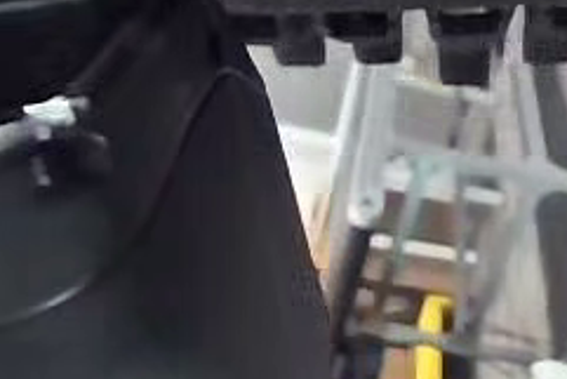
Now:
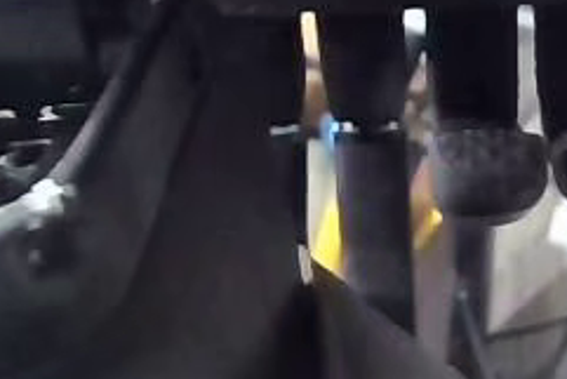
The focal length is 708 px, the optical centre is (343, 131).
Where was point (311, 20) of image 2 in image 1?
hidden
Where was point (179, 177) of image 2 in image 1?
on the gripper
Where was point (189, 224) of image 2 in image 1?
on the gripper
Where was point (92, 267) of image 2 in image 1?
on the gripper
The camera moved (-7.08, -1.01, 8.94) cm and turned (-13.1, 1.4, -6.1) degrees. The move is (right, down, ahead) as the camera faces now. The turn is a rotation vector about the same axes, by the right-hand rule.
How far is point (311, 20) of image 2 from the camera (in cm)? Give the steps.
In image 1: hidden, so can't triangulate
Depth ≈ 13.0 cm
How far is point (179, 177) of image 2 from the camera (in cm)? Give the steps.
In image 1: it moves with the camera, so can't triangulate
Depth ≈ 6.4 cm
